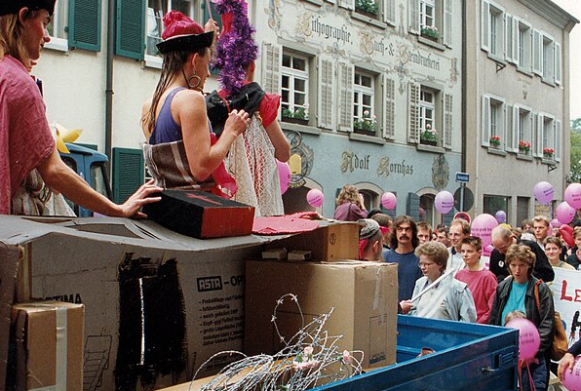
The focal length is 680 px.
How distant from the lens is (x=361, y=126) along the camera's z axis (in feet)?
54.0

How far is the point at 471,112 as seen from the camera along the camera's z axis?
20.8 m

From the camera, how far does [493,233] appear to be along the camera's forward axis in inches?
276

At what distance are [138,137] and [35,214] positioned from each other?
935 cm

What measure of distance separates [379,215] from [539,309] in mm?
2399

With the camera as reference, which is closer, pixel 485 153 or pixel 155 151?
pixel 155 151

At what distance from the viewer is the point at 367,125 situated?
16.6m

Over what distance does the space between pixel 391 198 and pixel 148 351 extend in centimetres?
1371

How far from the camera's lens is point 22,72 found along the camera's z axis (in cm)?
206

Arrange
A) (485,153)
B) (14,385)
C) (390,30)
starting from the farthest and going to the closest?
(485,153) > (390,30) > (14,385)

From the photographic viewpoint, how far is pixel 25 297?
1635mm

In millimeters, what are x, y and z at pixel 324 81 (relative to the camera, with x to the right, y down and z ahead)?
(747, -2550, 15253)

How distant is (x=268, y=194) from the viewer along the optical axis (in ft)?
11.1

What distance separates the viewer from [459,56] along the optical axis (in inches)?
805

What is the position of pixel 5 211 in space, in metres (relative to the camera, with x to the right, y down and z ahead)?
(-0.86, 0.05, 2.00)

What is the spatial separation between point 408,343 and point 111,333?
6.60ft

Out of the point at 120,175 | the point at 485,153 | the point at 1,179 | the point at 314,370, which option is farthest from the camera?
the point at 485,153

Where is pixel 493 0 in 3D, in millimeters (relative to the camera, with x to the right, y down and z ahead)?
(6479, -6224, 22116)

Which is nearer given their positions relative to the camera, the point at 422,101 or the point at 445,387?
the point at 445,387

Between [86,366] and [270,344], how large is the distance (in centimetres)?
84

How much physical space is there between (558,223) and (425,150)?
491 cm

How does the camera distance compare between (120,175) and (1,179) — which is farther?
(120,175)

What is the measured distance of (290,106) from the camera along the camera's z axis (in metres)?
14.5
